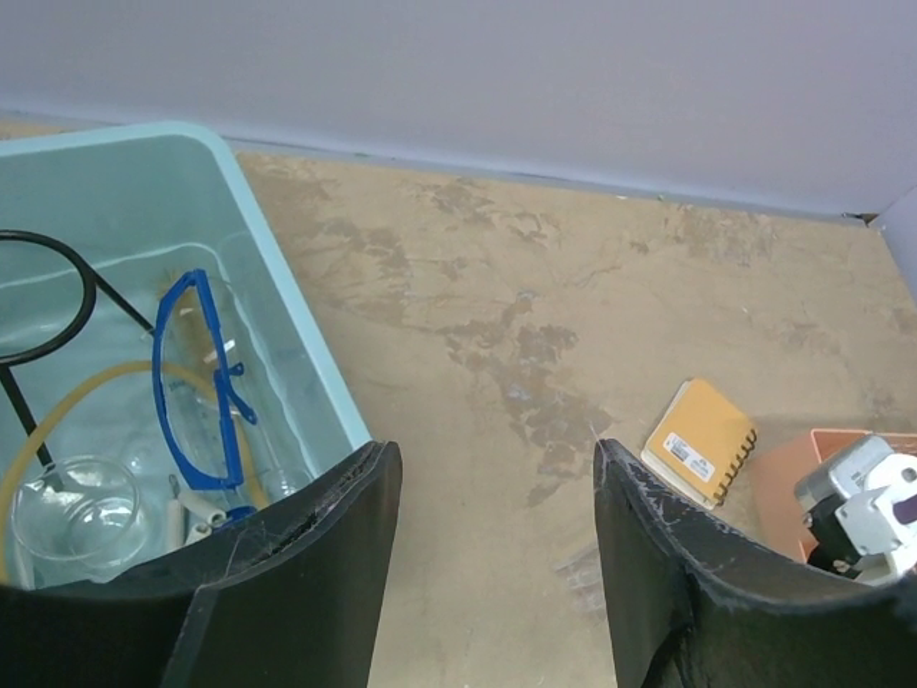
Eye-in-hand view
1. To carry the tan spiral notebook at 698,450 over to the tube at 141,366, should the arm head toward the right side of the frame?
no
2. Splitting the picture with one vertical line so the tube at 141,366 and the tan spiral notebook at 698,450 land on different sides, which side gets the tan spiral notebook at 698,450: left or right?
right
